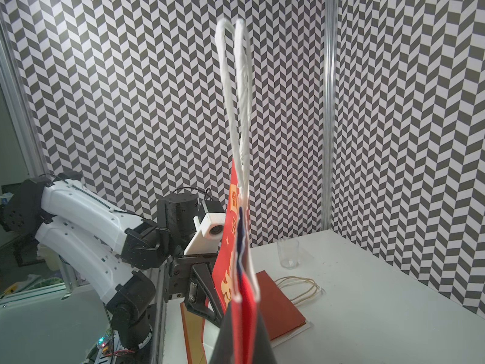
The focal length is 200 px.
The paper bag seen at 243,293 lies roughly 26 mm from the fingertips.
